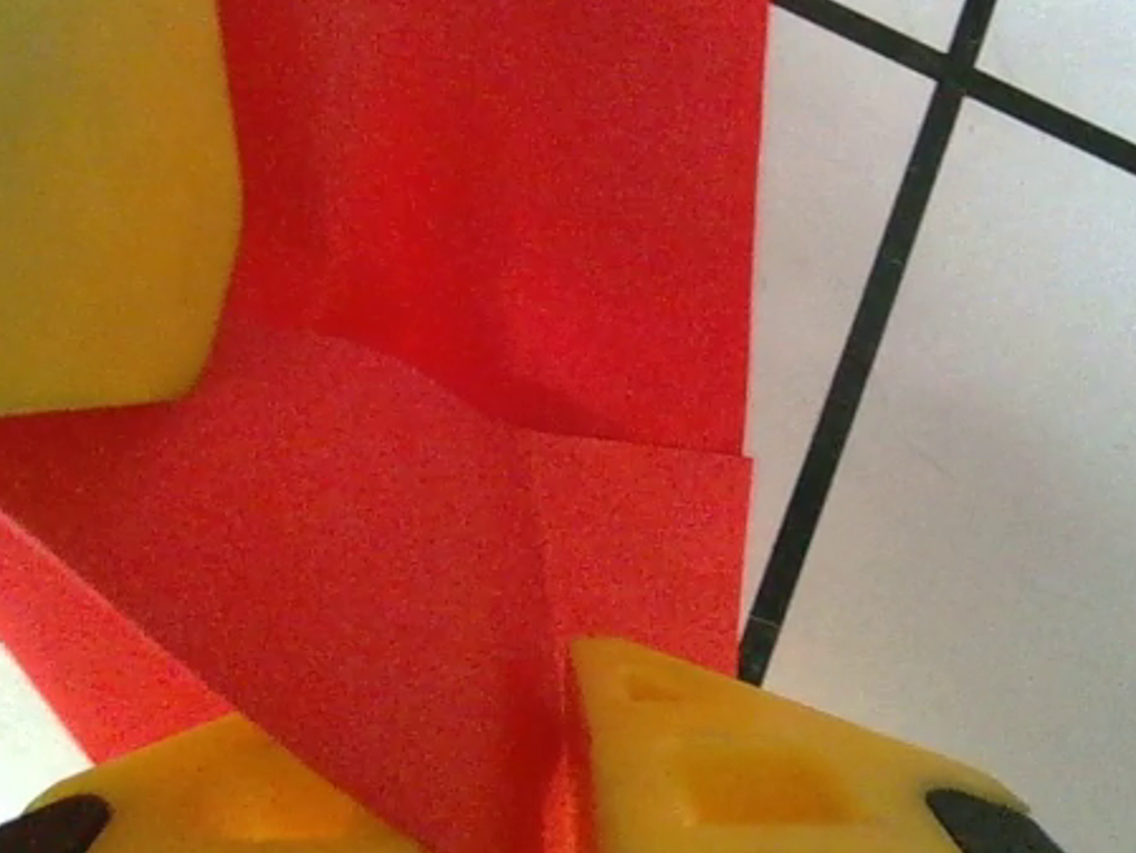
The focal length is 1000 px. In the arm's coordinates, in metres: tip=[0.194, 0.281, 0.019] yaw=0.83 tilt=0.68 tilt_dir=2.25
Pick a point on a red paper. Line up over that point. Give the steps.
Red paper: at (449, 456)
Where the gripper would land: (503, 684)
Offset right in the image ≈ -0.006 m
Offset up in the image ≈ 0.022 m
Image right, in the arm's axes = (cos(yaw), sin(yaw)) = (cos(0.83), sin(0.83)) = (0.675, 0.738)
Image up, in the arm's axes = (-sin(yaw), cos(yaw)) = (-0.738, 0.675)
Move = offset right × image right + offset up × image up = -0.006 × (0.675, 0.738) + 0.022 × (-0.738, 0.675) = (-0.020, 0.010) m
New position = tip + move = (0.194, 0.281) + (-0.020, 0.010) = (0.174, 0.291) m
Length of the move = √((-0.020)² + 0.010²) = 0.022 m
Already lined up (within 0.02 m)? 0.022 ≥ 0.02, so no
